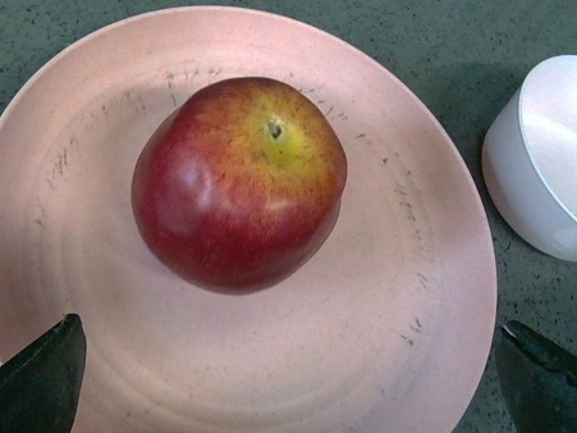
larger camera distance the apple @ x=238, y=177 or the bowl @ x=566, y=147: bowl
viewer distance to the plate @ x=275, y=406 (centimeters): 20
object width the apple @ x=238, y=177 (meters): 0.08
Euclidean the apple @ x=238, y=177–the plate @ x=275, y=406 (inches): 4
